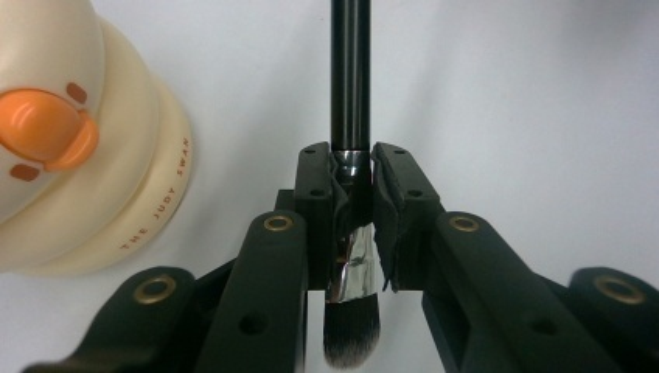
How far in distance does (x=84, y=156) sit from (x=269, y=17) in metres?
0.14

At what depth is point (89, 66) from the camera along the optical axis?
89mm

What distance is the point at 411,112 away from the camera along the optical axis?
0.18 metres

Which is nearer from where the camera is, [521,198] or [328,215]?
[328,215]

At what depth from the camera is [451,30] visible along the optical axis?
7.49 inches

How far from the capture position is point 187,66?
0.18m

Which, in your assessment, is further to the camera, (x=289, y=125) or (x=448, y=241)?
(x=289, y=125)

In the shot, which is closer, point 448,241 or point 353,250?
point 448,241

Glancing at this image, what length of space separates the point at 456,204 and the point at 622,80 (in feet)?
0.39

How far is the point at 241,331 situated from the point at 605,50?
0.771ft

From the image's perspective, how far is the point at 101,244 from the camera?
0.424 feet

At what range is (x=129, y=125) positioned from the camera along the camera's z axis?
0.11 metres

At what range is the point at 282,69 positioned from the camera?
184 millimetres

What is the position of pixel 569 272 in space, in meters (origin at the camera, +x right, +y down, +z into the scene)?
(0.109, 0.039, 0.152)

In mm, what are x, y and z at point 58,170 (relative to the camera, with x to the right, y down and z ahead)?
(-69, -4, 85)

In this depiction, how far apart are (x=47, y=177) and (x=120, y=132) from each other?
0.085 feet

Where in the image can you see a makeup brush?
[350,94]

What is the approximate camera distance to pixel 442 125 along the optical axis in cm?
17.4
